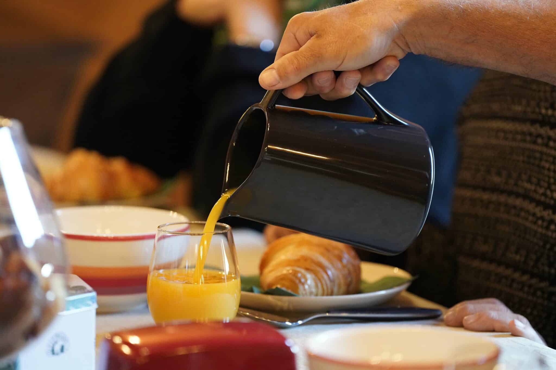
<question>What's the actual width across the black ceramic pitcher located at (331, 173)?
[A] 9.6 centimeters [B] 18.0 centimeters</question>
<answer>[B] 18.0 centimeters</answer>
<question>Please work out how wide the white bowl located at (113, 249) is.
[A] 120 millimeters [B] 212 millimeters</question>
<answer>[A] 120 millimeters</answer>
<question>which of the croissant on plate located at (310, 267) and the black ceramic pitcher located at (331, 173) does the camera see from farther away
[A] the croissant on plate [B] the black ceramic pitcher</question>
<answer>[A] the croissant on plate</answer>
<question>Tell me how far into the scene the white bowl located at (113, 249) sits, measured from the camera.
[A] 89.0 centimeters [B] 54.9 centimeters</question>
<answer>[A] 89.0 centimeters</answer>
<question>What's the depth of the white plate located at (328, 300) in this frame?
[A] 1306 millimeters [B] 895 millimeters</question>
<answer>[B] 895 millimeters</answer>
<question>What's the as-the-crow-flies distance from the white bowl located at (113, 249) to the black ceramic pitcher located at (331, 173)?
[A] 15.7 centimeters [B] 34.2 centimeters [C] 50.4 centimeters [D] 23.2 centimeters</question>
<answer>[D] 23.2 centimeters</answer>
